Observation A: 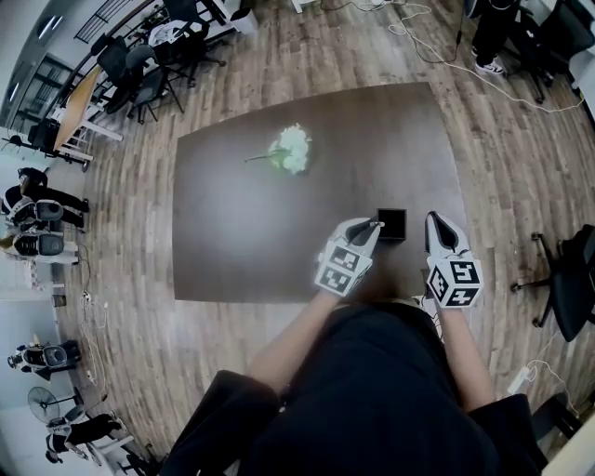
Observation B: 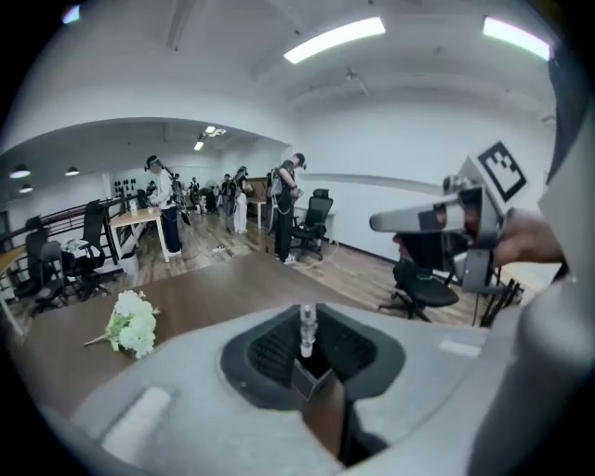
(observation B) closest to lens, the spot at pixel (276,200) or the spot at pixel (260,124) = the spot at pixel (276,200)
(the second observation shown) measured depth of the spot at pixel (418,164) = 1.7 m
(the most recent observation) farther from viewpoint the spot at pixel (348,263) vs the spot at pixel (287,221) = the spot at pixel (348,263)
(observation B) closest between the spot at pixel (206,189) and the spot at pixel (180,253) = the spot at pixel (180,253)
